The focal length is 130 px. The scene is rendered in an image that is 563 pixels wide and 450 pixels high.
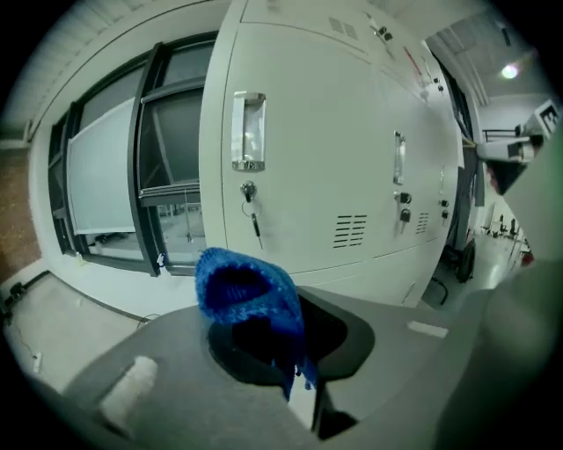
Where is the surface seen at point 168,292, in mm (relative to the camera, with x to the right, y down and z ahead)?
(-728, 444, 631)

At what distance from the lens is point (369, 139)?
0.18m

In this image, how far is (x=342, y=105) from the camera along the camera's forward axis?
0.16m

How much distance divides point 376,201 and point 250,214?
228 mm

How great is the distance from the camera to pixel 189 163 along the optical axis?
843mm

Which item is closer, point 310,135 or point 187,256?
point 310,135

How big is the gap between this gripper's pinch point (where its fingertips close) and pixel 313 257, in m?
0.12

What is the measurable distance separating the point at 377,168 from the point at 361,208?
0.272ft

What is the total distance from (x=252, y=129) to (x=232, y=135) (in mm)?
26

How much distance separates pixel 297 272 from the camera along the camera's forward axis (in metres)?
0.23

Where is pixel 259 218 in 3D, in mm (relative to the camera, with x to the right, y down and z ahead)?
(-33, -6, 184)

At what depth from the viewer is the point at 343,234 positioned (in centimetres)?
22.5

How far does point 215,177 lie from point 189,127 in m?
1.07

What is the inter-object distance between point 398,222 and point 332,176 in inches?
8.63

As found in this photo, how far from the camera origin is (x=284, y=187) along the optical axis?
0.589ft

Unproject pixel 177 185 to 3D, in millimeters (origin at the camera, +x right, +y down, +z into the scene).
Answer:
(-739, -259, 769)

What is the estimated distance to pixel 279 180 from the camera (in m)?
0.17

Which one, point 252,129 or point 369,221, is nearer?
point 252,129

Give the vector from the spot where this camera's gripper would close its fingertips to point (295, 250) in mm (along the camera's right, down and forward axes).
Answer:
(12, -7, 102)

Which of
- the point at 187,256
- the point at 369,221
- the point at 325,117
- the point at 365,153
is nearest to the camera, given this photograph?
the point at 325,117

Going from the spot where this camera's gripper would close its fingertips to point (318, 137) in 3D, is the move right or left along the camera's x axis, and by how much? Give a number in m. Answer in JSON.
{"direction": "right", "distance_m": 0.042}

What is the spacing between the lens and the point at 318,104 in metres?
0.15

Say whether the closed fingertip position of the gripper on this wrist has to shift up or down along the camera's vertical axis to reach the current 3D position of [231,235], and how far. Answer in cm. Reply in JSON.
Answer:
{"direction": "up", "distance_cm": 3.6}

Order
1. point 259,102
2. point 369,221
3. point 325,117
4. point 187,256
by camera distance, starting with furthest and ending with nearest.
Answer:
point 187,256 > point 369,221 > point 325,117 > point 259,102

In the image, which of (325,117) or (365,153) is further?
(365,153)

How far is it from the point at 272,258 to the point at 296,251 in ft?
0.13

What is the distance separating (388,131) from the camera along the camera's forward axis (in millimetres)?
186
